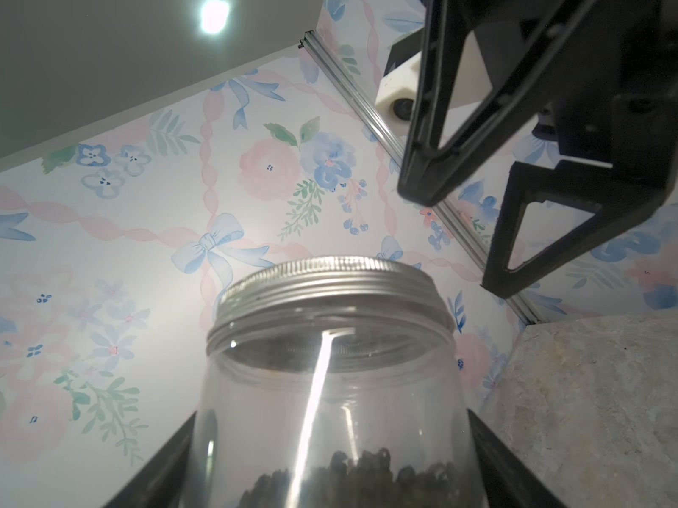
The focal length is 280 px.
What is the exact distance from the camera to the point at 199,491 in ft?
0.202

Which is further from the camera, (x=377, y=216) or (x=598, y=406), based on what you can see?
(x=377, y=216)

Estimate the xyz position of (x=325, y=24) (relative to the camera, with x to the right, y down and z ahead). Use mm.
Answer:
(-34, -545, 731)

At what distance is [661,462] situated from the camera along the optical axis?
1.151 ft

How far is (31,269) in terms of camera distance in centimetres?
45.8

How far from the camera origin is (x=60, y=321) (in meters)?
0.450

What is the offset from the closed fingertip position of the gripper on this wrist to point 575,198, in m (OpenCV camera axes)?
(0.120, -0.079, 0.050)

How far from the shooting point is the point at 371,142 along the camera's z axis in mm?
783

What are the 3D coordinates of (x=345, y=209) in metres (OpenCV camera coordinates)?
(0.016, -0.100, 0.696)

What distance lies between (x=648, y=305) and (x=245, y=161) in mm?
901

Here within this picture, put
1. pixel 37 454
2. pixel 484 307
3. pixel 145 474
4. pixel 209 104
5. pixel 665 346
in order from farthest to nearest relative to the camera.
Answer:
pixel 484 307 > pixel 209 104 > pixel 665 346 > pixel 37 454 > pixel 145 474

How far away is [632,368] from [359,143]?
70.2cm

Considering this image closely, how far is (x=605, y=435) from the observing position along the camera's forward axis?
1.367ft

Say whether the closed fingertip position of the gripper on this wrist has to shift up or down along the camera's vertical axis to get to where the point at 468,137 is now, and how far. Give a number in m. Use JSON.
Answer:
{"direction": "up", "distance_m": 0.082}

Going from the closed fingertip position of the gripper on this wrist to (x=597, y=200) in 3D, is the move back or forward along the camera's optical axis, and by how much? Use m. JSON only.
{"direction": "forward", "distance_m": 0.043}

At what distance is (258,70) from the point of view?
0.723m

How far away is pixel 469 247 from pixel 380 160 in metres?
0.335

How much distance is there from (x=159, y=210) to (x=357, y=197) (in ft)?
1.402

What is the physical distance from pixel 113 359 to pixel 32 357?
101mm

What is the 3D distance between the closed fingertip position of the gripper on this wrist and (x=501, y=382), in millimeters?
710

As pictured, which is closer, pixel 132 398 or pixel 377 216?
pixel 132 398

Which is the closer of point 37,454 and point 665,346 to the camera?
point 37,454

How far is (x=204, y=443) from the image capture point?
0.217 feet

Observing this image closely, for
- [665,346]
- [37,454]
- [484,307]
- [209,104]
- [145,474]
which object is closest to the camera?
[145,474]

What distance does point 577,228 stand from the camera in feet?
0.442

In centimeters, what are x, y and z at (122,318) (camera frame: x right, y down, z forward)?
(-36.2, 10.2, 48.1)

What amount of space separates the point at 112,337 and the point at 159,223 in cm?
19.9
